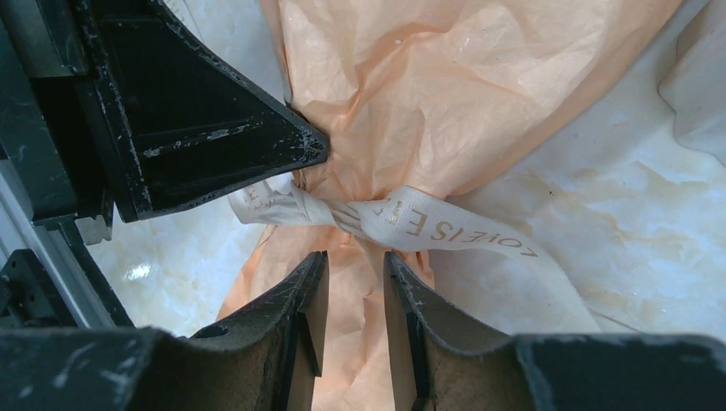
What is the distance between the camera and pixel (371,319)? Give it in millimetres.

about 157 millimeters

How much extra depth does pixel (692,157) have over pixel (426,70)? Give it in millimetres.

about 25 millimeters

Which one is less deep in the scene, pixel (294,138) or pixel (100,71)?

pixel (100,71)

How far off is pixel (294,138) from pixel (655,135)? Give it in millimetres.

about 160 millimeters

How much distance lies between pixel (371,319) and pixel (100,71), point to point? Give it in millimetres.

about 128 millimeters

